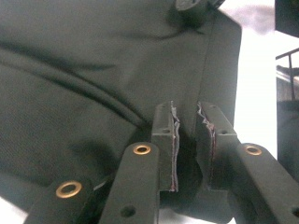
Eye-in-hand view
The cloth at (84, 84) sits 12.6 cm from the camera.
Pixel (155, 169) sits 6.4 cm from the camera.
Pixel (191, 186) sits 9.6 cm from the camera.
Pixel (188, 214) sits 9.6 cm from the camera.
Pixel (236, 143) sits 7.4 cm from the camera.
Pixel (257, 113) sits 16.7 cm from the camera.
